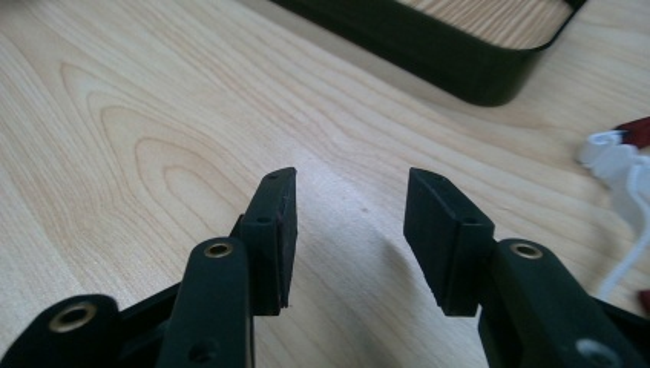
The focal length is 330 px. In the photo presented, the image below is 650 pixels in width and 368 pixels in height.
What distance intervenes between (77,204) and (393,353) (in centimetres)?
12.6

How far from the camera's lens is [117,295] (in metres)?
0.109

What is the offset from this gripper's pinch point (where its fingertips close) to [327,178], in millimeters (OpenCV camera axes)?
(-8, -9, 20)

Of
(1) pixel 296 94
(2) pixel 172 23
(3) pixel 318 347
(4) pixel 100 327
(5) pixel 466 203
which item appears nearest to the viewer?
(4) pixel 100 327

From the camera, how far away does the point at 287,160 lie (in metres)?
0.137

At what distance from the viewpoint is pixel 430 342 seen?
0.101 m

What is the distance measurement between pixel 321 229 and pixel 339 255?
12 mm

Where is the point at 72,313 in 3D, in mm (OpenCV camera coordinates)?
(-41, 21, 54)

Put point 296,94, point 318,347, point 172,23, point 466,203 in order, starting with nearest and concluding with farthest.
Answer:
point 466,203 < point 318,347 < point 296,94 < point 172,23

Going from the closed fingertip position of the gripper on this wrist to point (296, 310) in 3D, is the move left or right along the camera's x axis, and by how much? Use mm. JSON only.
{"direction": "left", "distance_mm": 18}

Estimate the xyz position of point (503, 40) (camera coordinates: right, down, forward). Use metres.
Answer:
(0.090, -0.072, 0.166)

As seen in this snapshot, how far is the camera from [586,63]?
0.552 feet

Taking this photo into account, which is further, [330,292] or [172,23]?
[172,23]

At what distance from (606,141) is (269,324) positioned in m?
0.141

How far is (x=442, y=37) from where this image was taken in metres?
0.139

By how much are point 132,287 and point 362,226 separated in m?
0.081

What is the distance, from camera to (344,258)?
115mm

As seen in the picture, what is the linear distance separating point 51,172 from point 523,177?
19.1cm

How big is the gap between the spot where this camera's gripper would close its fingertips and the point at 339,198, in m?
0.015

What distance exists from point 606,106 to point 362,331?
151 millimetres

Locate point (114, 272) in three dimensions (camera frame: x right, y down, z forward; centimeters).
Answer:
(-7.2, 3.0, 11.3)

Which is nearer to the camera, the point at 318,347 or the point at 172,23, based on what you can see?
the point at 318,347

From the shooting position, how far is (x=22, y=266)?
115mm

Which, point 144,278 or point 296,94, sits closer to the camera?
point 144,278

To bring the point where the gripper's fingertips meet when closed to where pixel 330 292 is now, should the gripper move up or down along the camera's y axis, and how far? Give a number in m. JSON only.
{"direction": "down", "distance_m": 0.029}

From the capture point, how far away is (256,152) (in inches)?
5.48

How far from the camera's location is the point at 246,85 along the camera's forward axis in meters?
0.161
